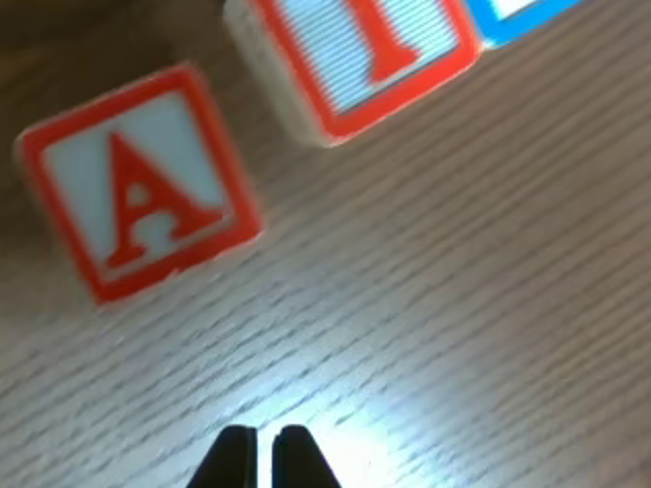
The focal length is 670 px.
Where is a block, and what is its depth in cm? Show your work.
Pixel: (128, 161)
Edge pixels: (54, 223), (230, 144)
Size in the image = √((230 − 54)² + (223 − 144)²) = 193 px
Actual size ≈ 3.0 cm
Distance from the camera = focal length × actual size ÷ size in the image = 670 × 3.0 ÷ 193 = 10.4 cm
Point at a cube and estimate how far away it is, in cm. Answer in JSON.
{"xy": [345, 15], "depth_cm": 10.3}
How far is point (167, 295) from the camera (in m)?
0.137
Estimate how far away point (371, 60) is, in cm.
10.5
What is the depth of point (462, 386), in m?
0.151
